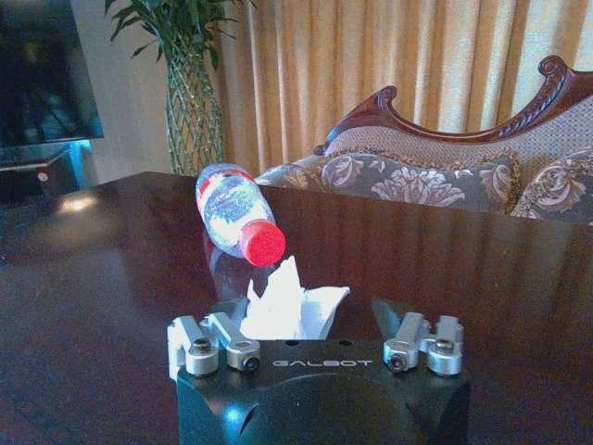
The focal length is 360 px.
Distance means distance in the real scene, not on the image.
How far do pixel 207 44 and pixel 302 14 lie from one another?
61.0cm

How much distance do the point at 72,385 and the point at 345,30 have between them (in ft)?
7.23

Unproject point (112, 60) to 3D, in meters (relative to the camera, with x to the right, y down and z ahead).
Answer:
(-1.171, -1.070, 2.333)

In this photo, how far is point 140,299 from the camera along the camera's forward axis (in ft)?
0.89

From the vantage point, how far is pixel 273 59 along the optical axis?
90.36 inches

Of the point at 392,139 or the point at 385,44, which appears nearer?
the point at 392,139

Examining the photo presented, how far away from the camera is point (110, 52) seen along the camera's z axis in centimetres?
231.3

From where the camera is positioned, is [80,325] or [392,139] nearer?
[80,325]

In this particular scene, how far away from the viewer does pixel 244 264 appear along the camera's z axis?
1.020 feet

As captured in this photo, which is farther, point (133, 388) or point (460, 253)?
point (460, 253)

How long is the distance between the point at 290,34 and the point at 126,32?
110.8 cm

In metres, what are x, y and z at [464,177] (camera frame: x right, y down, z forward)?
(0.594, -0.165, 1.246)

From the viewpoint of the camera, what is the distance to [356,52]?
2.02 m

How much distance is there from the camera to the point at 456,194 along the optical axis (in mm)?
1243

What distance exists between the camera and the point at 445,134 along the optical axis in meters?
1.46

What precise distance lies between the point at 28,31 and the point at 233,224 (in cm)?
217.0

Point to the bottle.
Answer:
[233, 211]

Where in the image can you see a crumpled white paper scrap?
(288, 304)

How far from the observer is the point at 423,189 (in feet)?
4.24
